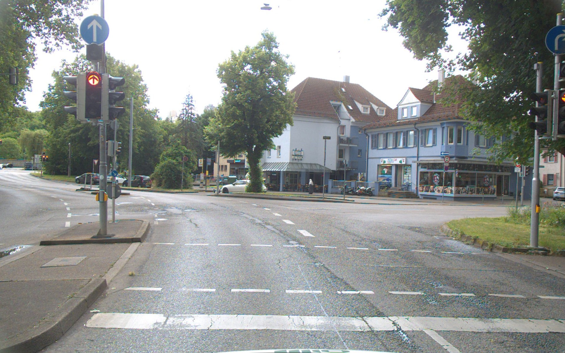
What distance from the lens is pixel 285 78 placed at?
36.7 m

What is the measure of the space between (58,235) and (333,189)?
42549 millimetres

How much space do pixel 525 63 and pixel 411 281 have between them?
1145 cm

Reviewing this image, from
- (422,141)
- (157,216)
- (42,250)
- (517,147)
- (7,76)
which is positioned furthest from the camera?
(422,141)

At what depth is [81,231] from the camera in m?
11.6

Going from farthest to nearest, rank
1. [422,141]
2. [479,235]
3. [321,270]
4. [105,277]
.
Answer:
[422,141] > [479,235] > [321,270] > [105,277]

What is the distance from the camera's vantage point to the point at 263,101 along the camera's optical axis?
113 ft

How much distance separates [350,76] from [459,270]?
200 feet

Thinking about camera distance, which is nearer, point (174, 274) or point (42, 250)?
point (174, 274)

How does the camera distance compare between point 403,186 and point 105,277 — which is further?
point 403,186

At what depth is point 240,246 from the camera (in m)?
9.99

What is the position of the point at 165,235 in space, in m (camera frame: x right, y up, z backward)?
(-2.99, -1.44, -11.65)

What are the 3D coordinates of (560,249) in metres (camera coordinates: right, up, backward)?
(6.08, -1.60, -10.55)

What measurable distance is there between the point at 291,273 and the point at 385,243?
14.7 feet

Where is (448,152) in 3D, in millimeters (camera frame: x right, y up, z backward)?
(14026, 1732, -41322)

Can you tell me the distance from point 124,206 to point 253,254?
47.5ft

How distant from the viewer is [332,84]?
2553 inches

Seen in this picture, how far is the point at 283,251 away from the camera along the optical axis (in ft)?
31.1

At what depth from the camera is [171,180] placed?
142 feet

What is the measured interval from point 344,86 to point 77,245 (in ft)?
192

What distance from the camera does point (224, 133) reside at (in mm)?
37194

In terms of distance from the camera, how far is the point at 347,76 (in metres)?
66.9

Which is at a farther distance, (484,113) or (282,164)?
(282,164)
